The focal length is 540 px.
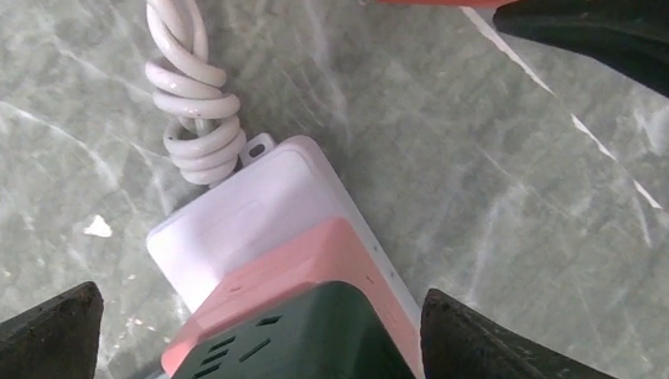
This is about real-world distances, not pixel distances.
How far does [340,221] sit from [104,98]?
12.0cm

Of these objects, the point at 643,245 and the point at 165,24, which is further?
the point at 643,245

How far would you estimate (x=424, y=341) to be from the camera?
142 millimetres

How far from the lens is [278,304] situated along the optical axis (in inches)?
5.78

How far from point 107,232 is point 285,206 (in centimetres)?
9.3

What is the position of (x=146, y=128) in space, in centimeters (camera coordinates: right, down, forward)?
(-8.4, -2.7, 23.3)

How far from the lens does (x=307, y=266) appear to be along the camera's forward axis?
0.158m

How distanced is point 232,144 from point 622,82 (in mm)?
165

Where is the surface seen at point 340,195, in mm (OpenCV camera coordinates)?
(2, 3, 218)

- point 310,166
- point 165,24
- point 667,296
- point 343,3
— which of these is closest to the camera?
point 165,24

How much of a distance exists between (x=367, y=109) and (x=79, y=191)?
0.442ft

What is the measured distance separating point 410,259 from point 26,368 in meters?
0.176

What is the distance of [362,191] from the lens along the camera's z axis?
24.0cm

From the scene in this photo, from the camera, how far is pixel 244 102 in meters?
0.234

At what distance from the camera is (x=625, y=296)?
0.250 meters

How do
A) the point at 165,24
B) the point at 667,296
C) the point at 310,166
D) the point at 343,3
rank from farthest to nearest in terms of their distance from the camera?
the point at 667,296 → the point at 343,3 → the point at 310,166 → the point at 165,24

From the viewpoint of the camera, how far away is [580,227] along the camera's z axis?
24.6cm

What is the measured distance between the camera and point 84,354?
4.92 inches

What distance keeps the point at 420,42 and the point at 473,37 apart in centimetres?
2.2

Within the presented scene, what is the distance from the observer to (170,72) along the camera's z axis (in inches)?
7.85

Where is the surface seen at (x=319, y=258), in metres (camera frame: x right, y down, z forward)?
(-0.005, 0.021, 0.163)

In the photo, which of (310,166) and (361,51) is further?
(361,51)

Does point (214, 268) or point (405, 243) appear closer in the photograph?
point (214, 268)
